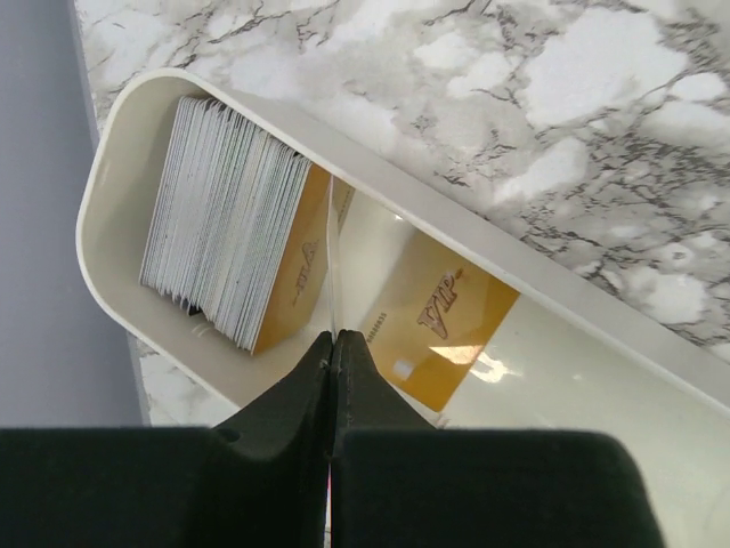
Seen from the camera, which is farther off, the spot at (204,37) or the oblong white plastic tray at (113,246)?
the spot at (204,37)
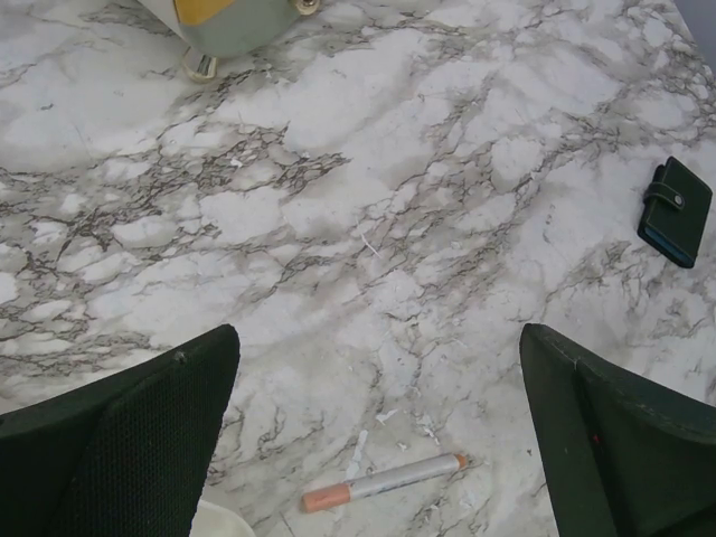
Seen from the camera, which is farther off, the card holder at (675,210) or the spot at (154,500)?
the card holder at (675,210)
